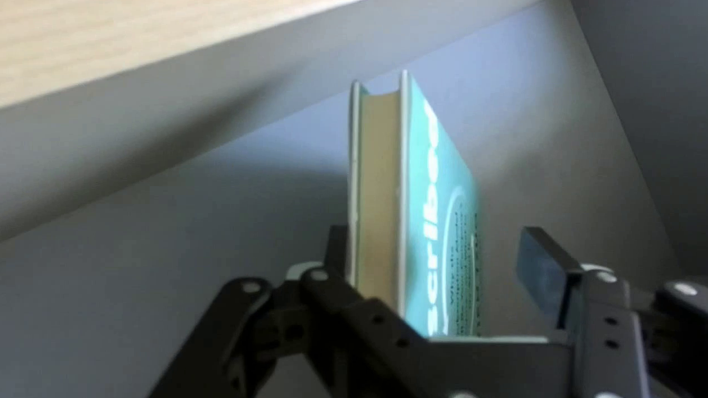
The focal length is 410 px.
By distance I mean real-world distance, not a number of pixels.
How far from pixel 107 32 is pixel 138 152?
3.88 inches

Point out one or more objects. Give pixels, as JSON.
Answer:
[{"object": "book", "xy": [439, 221]}]

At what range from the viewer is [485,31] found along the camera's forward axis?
435 millimetres

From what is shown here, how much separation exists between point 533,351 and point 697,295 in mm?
55

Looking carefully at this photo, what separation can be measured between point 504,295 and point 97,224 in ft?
1.175

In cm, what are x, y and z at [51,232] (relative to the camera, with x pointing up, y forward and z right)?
(-1.8, 22.9, -16.7)

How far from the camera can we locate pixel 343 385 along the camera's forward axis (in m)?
0.103

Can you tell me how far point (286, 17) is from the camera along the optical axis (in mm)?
111

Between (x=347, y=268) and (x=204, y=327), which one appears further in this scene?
(x=347, y=268)

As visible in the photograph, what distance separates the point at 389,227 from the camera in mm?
145

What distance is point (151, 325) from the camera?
249mm

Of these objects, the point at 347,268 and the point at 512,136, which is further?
the point at 512,136

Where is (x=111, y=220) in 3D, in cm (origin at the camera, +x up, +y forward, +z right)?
(-1.2, 24.4, -14.3)

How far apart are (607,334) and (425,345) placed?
0.041 meters

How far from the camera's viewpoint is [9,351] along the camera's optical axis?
0.215m

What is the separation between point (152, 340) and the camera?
0.814ft

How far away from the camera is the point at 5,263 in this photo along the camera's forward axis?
21.8 centimetres

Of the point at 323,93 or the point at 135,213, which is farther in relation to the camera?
the point at 323,93
